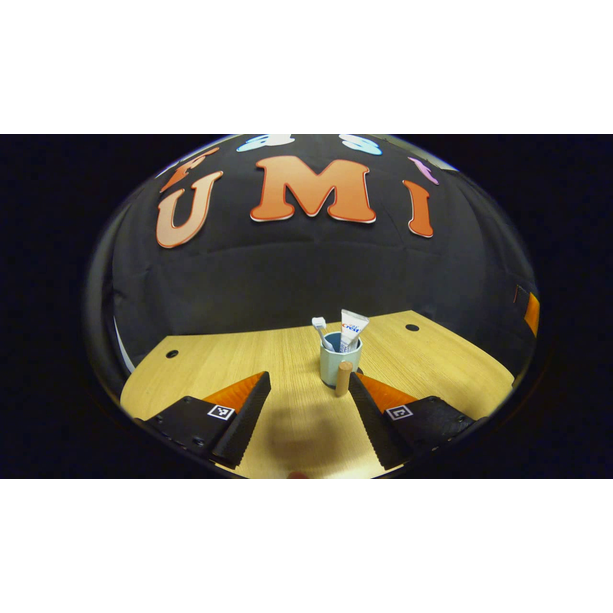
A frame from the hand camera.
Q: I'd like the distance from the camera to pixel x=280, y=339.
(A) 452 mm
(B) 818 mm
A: A
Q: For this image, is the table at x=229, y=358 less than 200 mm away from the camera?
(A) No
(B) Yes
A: A
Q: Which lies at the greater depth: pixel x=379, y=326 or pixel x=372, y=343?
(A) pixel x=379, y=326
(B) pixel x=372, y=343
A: A
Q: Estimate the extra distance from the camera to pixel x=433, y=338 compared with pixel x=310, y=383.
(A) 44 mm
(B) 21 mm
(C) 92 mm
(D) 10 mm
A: C
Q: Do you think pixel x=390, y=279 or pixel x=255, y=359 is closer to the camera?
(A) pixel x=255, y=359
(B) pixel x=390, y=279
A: A
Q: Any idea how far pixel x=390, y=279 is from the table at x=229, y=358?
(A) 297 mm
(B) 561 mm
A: B
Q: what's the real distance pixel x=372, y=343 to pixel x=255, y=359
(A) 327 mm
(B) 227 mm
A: A
